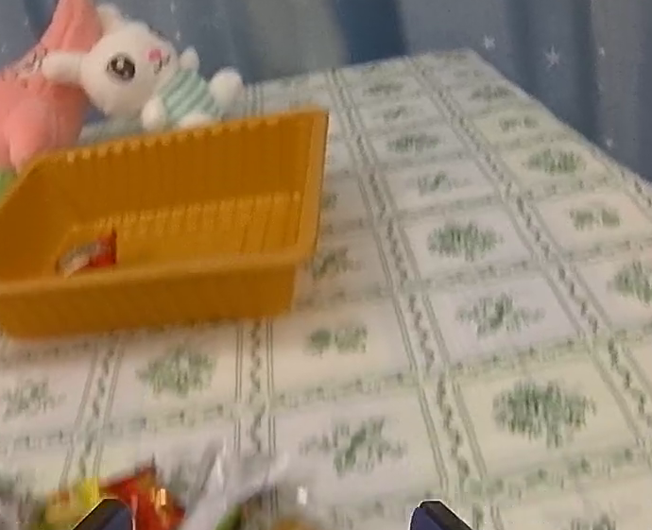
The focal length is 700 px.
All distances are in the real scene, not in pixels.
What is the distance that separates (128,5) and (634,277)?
78.6cm

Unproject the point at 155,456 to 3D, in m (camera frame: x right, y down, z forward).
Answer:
(-0.091, 0.102, 0.362)

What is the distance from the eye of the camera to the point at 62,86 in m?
0.67

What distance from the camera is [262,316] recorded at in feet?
1.48

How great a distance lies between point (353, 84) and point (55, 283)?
0.51 m

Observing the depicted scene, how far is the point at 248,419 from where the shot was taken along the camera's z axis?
37.6 cm

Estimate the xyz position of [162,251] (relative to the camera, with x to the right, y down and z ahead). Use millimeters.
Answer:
(-127, -11, 543)

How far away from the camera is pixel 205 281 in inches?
16.55

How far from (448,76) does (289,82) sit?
0.20 metres

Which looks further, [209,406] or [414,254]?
[414,254]

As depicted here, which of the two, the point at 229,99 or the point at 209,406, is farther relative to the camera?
the point at 229,99

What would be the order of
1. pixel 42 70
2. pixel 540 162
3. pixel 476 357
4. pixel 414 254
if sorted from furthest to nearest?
pixel 42 70 > pixel 540 162 > pixel 414 254 > pixel 476 357

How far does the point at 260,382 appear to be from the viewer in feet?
1.32

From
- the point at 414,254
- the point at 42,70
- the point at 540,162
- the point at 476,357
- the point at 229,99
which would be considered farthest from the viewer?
the point at 229,99

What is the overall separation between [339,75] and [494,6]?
0.23 meters

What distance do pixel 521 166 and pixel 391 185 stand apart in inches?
4.26

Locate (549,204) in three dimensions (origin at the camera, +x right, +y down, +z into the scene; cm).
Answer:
(16.8, -4.8, 51.3)

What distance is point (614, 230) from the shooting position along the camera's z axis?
1.550ft

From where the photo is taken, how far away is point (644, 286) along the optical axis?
41.3 cm

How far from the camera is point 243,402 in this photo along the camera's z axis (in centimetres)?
38.9

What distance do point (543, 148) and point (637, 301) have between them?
0.22 meters

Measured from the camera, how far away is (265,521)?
31.4 centimetres
